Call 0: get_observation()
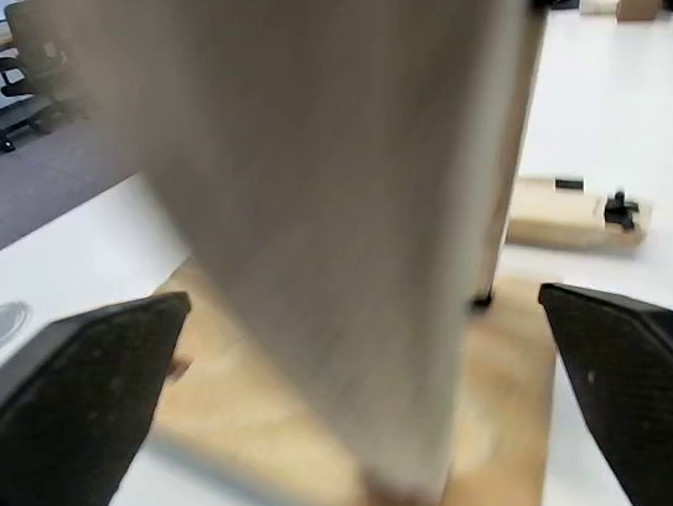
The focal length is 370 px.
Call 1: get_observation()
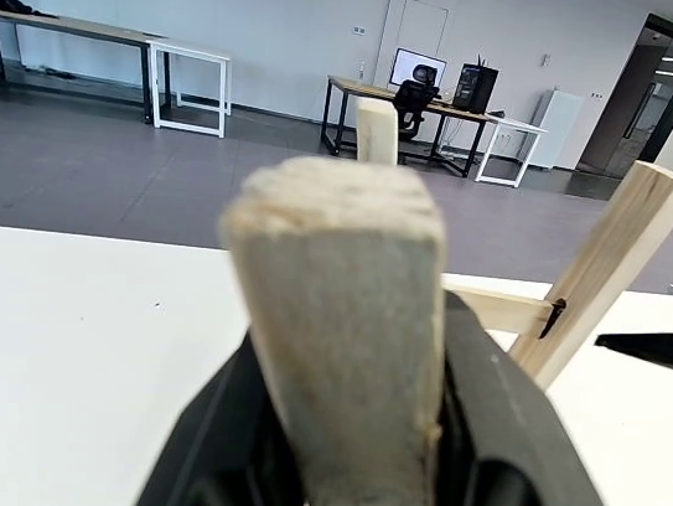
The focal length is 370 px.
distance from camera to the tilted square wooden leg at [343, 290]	2 inches
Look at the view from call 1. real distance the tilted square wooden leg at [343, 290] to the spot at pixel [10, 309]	16 inches
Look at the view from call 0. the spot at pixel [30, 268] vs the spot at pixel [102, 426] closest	the spot at pixel [102, 426]
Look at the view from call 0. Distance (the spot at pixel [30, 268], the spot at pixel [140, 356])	15 inches
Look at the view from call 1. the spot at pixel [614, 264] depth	8 inches
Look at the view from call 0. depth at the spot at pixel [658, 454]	2 inches
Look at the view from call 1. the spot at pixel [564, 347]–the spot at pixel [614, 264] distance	2 inches
